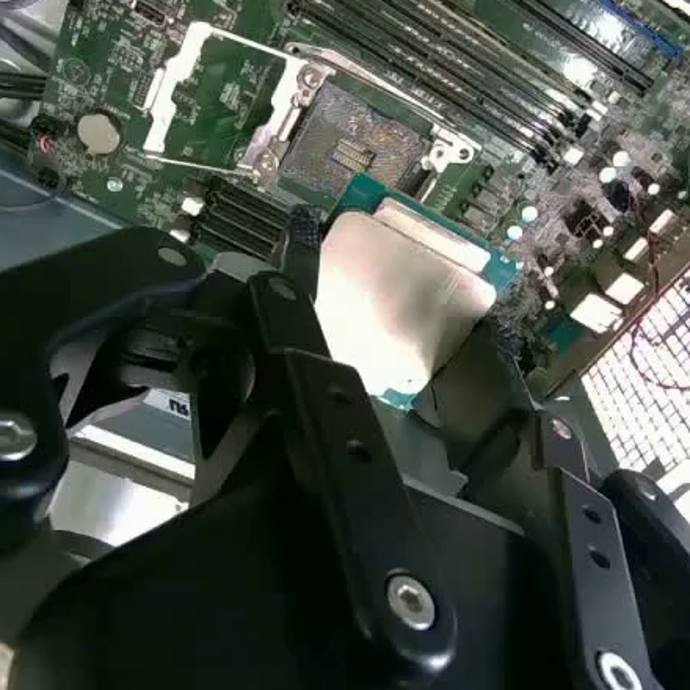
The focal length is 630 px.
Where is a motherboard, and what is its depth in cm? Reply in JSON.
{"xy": [537, 102], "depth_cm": 28.9}
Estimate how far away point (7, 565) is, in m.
0.061
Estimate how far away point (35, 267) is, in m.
0.085
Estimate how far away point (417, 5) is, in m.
0.267
